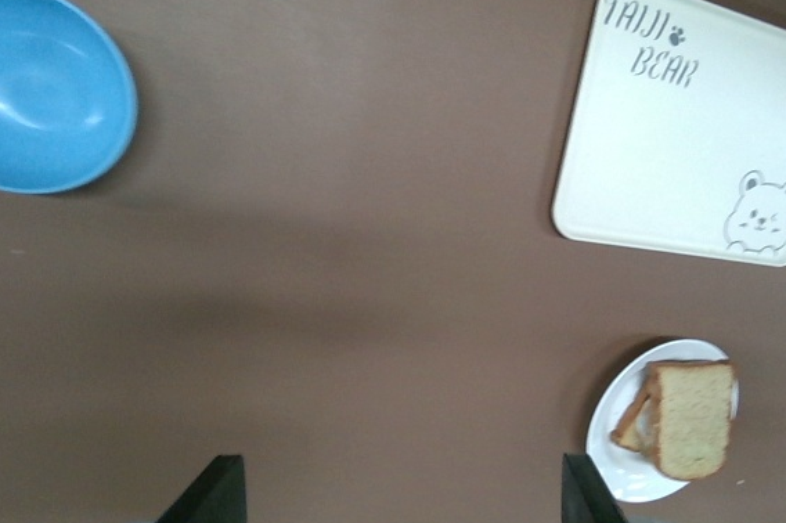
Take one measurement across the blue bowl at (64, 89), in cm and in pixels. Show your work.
Actual span ≈ 12.5 cm
Edges: (64, 0), (64, 190)
Apparent span = 190 − 0 = 190 px
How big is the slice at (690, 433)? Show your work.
Actual span ≈ 13.8 cm
Edges: (690, 363), (690, 479)
Apparent span = 479 − 363 = 116 px
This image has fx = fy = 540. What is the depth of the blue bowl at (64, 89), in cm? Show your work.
Depth = focal length × actual span / apparent span = 540 × 12.5 / 190 = 35.5 cm
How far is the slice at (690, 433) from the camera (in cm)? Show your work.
Depth = focal length × actual span / apparent span = 540 × 13.8 / 116 = 64.2 cm
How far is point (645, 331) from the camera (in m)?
0.644
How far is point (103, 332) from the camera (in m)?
0.446
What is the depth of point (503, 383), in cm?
59.4
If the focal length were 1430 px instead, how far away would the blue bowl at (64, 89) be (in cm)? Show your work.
Depth = focal length × actual span / apparent span = 1430 × 12.5 / 190 = 94.1 cm
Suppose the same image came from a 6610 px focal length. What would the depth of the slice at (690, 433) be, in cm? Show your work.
Depth = focal length × actual span / apparent span = 6610 × 13.8 / 116 = 786.4 cm
